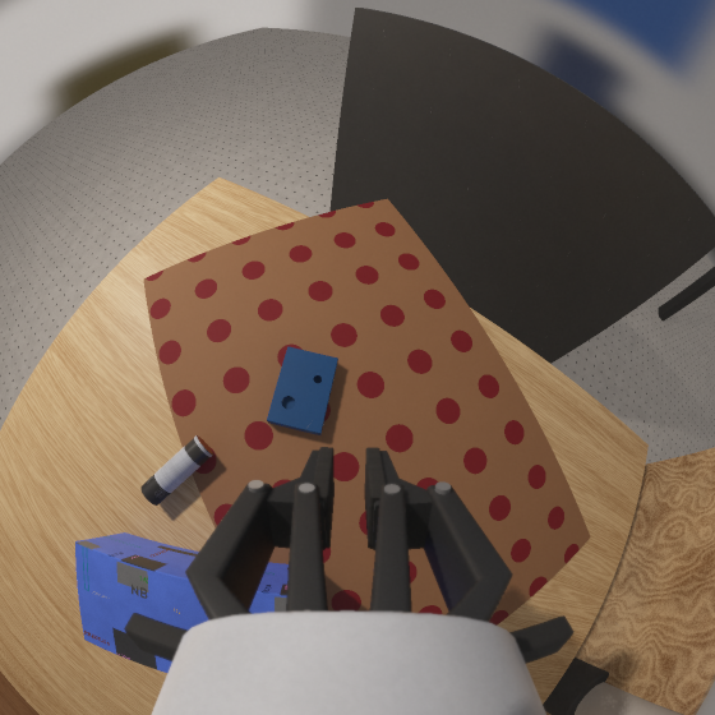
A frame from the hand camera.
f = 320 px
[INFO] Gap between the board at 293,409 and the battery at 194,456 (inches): 2
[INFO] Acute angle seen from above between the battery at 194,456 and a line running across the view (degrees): 45
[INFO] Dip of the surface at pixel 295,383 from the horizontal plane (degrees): 0
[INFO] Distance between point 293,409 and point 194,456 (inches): 4
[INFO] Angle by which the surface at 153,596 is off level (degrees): 0
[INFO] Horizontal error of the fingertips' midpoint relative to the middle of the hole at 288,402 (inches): 3
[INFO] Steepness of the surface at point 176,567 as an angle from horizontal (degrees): 90
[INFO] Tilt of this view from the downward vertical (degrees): 23
